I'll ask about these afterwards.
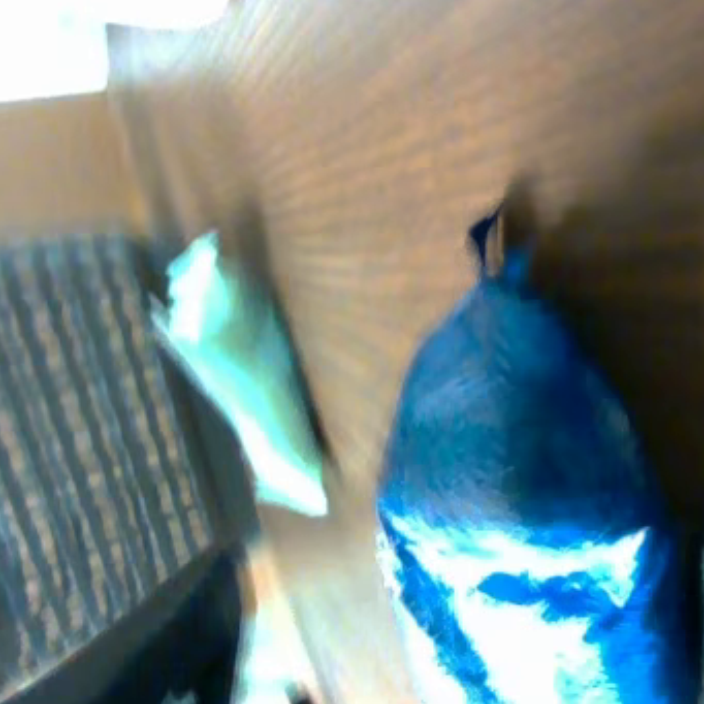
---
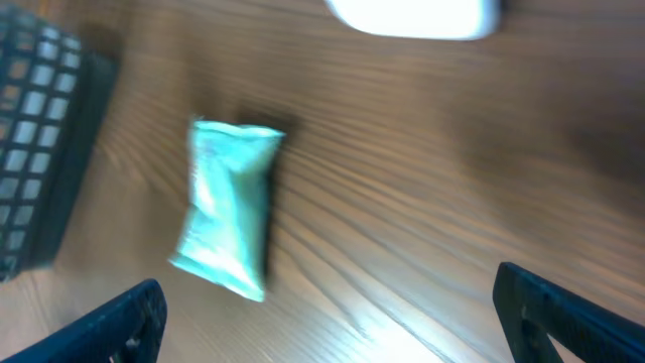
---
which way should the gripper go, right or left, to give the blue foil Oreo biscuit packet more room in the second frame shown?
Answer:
right
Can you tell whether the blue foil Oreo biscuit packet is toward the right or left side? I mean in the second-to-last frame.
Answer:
right
